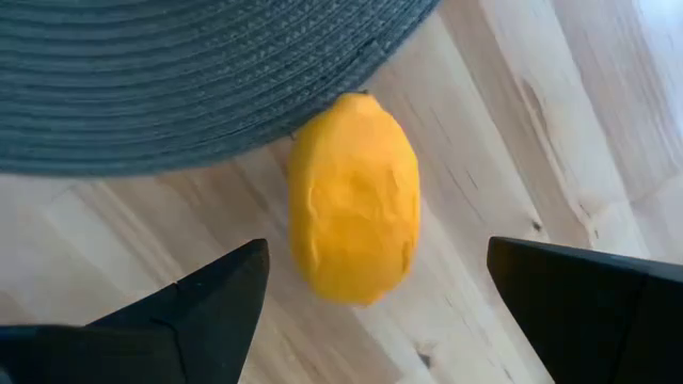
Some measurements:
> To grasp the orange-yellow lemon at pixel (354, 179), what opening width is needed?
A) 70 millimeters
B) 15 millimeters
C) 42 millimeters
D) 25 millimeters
C
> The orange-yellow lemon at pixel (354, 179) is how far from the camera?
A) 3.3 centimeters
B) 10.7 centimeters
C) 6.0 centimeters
B
